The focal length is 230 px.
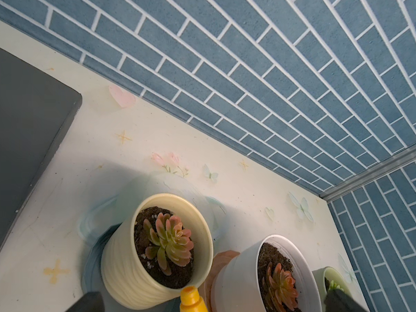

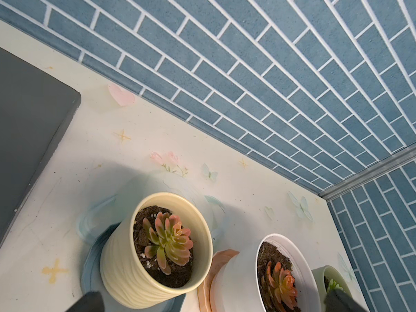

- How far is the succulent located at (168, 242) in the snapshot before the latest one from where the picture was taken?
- about 10.0in
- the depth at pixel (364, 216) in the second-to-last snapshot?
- about 31.1in
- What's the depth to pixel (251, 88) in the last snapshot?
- about 20.7in
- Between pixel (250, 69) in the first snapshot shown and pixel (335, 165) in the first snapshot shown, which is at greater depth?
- pixel (335, 165) in the first snapshot shown
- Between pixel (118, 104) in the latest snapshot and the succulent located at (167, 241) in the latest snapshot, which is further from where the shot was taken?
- pixel (118, 104) in the latest snapshot
